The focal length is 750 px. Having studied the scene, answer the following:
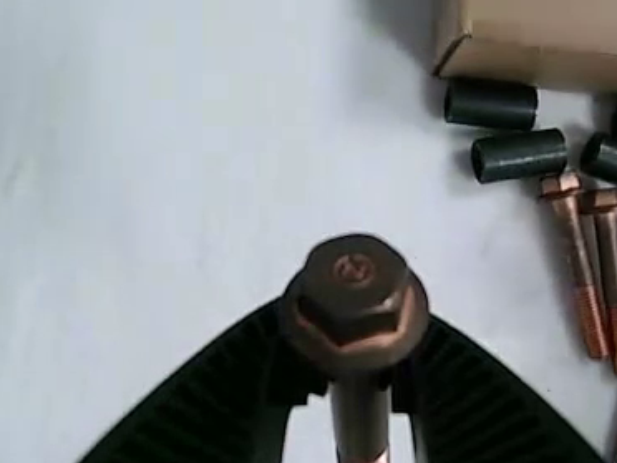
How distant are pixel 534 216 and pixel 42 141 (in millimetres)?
195

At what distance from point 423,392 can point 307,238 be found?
0.19 metres

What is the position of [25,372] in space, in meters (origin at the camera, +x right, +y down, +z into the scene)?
(-0.103, 0.051, 0.290)

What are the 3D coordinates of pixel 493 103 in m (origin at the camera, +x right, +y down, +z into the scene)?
(0.072, -0.050, 0.287)

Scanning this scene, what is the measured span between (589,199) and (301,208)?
0.388 ft

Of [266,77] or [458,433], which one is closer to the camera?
[458,433]

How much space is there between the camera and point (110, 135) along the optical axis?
0.979 feet

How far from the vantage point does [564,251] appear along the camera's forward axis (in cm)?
29.8

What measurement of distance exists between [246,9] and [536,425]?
0.24m

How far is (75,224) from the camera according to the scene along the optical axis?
29.5 centimetres

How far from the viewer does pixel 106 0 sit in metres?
0.30

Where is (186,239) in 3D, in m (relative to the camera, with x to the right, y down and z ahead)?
(-0.047, 0.003, 0.295)

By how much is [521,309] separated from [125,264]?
6.14 inches

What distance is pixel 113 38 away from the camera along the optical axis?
0.990ft

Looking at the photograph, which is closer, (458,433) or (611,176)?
(458,433)

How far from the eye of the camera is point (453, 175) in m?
0.30

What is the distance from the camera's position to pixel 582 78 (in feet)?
0.95

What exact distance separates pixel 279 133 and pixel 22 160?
3.80 inches

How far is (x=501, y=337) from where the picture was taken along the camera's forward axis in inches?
11.61

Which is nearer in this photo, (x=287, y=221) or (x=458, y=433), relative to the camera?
(x=458, y=433)

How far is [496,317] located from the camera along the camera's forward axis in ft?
0.97
